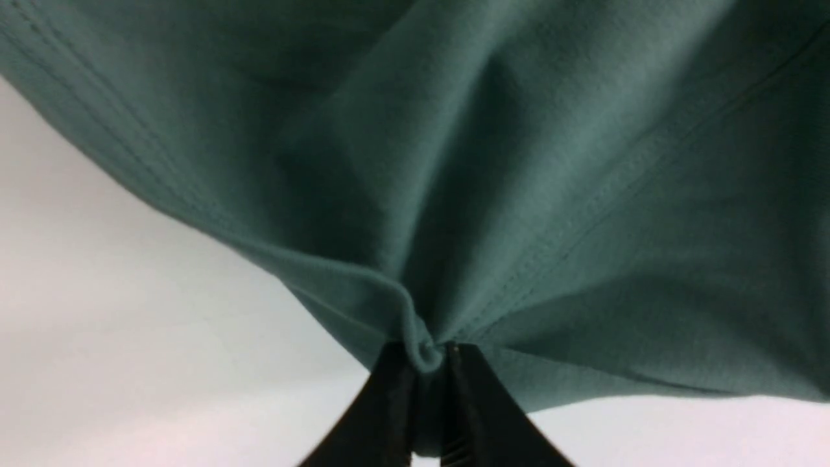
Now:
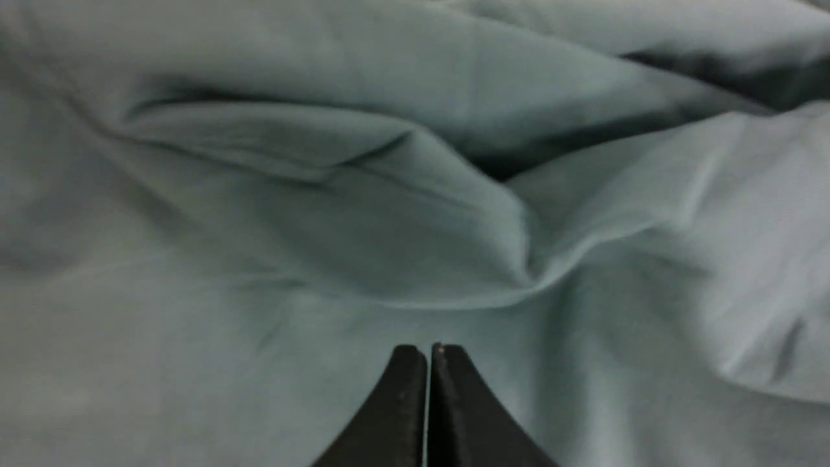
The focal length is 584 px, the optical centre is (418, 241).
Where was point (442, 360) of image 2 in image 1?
on the gripper
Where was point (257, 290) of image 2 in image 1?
out of view
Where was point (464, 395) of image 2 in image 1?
on the gripper
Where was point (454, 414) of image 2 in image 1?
on the gripper
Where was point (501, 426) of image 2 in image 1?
on the gripper
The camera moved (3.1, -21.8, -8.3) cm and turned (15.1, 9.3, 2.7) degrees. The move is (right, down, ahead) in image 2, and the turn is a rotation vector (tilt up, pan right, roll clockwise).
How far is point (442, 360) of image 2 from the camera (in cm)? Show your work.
Match in image 1: it moves with the camera, so can't triangulate
Depth by eye ≈ 10.6 cm
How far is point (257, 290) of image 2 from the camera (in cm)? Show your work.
Match in image 1: out of view, so can't triangulate
Depth by eye ≈ 20.6 cm
